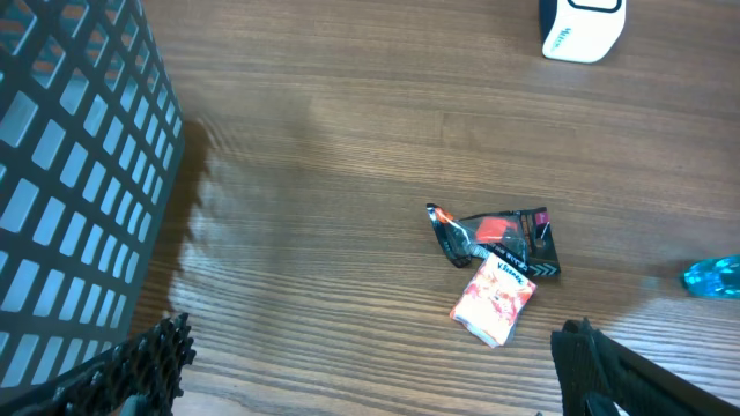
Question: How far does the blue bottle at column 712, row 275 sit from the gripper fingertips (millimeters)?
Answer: roughly 440 millimeters

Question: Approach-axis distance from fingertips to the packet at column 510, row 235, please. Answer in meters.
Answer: roughly 0.262 meters

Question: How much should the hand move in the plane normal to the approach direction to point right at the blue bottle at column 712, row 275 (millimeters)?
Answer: right 341 millimeters, down 150 millimeters

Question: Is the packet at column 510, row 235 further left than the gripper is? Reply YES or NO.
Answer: NO

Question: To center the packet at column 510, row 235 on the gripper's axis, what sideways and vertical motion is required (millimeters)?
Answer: right 142 millimeters, down 120 millimeters

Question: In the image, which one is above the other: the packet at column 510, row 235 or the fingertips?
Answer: the packet at column 510, row 235

